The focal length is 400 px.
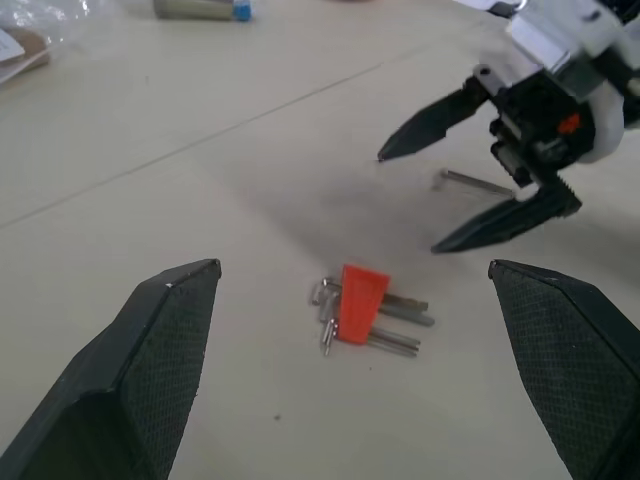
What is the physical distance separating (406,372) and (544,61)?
0.163 m

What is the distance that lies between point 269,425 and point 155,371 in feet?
0.407

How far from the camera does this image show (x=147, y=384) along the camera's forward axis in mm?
63

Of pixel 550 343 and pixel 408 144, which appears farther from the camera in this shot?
pixel 408 144

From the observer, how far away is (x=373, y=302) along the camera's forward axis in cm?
22.6

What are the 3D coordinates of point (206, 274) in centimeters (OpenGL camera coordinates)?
(-2.7, -0.8, -9.0)

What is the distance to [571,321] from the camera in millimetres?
70

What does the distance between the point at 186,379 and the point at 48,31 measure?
42.9cm

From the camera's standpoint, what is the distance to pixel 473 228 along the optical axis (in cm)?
21.6

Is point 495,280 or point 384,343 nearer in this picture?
point 495,280

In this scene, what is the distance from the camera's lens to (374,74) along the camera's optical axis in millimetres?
447

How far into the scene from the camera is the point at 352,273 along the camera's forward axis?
0.237 metres

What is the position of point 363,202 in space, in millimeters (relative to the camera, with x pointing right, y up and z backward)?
(30, 28, -292)

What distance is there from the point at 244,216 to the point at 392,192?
11.5 centimetres

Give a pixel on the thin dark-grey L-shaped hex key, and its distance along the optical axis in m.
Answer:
(474, 181), 0.322 m

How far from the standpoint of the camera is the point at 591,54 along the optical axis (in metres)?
0.166

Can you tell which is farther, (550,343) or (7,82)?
(7,82)

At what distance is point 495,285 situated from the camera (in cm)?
10.1
